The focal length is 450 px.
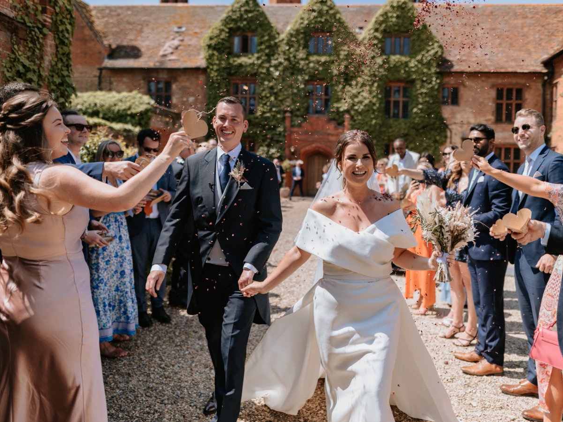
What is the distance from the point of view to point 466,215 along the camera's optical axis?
3249 millimetres

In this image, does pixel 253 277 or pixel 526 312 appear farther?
pixel 526 312

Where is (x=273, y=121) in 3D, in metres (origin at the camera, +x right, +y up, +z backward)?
(-0.42, 4.95, -24.84)

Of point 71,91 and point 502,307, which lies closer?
point 502,307

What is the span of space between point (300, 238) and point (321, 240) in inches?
6.4

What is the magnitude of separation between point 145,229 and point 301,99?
65.5 ft

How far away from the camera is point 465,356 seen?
500cm

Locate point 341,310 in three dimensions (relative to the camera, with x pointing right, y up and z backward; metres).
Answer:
(0.43, -0.71, -3.19)

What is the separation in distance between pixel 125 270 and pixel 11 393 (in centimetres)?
277

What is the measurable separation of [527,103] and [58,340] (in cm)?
2558

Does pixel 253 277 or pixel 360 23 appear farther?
pixel 360 23

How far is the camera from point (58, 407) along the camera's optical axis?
2392 millimetres

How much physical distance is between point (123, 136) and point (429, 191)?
1190 cm

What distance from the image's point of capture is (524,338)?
5.94 metres

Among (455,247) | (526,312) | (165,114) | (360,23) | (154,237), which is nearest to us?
(455,247)

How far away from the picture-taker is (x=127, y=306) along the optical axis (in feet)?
16.6

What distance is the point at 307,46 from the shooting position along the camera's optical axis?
23.8 meters

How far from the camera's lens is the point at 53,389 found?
237 cm

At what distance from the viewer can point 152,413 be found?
3.80 meters

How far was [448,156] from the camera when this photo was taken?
6.95 m

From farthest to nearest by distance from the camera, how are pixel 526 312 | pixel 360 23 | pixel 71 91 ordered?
pixel 360 23 → pixel 71 91 → pixel 526 312

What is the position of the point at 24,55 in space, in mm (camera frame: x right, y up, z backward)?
(-3503, 2120, -6096)

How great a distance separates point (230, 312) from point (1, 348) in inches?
57.1
